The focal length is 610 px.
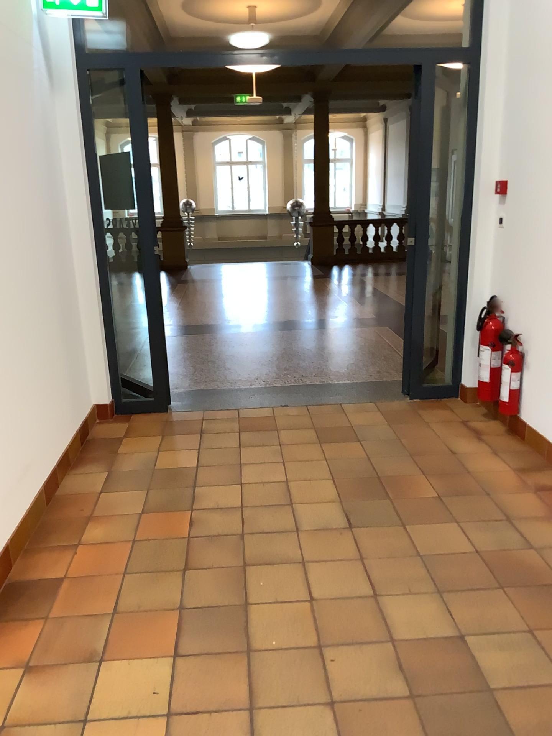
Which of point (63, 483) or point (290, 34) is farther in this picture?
point (290, 34)

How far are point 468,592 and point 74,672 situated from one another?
4.83 ft

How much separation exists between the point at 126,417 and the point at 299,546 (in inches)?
77.6

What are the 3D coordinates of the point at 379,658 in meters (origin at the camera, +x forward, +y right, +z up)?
(2.06, 0.35, -1.01)

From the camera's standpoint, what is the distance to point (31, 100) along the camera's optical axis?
10.9ft

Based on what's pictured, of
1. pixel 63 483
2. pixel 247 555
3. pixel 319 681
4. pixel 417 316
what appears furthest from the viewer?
pixel 417 316

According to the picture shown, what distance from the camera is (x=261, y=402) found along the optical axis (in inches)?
180

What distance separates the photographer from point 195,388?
485cm

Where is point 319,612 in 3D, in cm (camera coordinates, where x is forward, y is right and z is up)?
(229, 17, -95)

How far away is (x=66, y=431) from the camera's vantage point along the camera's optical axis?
3578 mm

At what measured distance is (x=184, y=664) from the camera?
80.8 inches

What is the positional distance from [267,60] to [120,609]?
334cm

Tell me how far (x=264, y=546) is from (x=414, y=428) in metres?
1.66

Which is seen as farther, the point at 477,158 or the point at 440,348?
the point at 440,348

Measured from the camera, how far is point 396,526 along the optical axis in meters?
2.87

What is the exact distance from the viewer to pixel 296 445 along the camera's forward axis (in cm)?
379

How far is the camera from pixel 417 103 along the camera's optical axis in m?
3.98

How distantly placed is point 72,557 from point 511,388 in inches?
107

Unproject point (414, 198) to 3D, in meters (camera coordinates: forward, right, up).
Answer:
(4.14, 0.94, 1.09)

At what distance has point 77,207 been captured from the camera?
3.94 metres

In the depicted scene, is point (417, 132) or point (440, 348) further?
point (440, 348)

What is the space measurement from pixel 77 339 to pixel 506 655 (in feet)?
9.81

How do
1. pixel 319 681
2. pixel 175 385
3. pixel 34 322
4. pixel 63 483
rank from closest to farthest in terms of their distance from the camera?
pixel 319 681 < pixel 34 322 < pixel 63 483 < pixel 175 385
